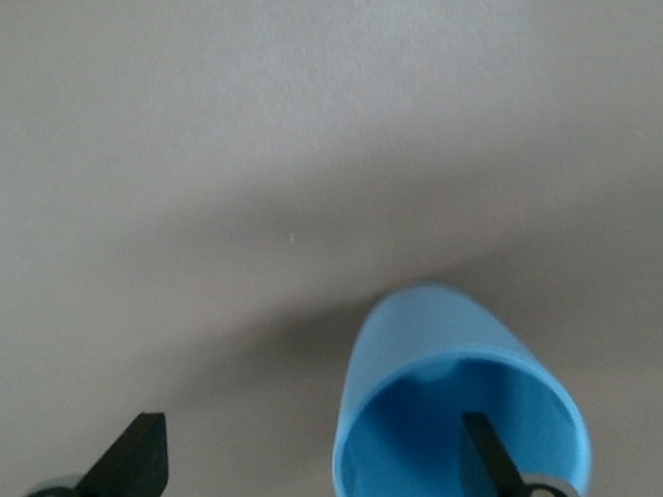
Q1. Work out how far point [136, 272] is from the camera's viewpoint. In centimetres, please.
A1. 25.5

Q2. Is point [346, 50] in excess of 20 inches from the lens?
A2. no

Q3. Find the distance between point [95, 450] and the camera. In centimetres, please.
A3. 28.4

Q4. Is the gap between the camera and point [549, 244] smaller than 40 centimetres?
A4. yes

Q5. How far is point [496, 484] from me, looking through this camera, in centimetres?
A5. 11.6

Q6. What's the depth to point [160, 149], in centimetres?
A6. 23.8

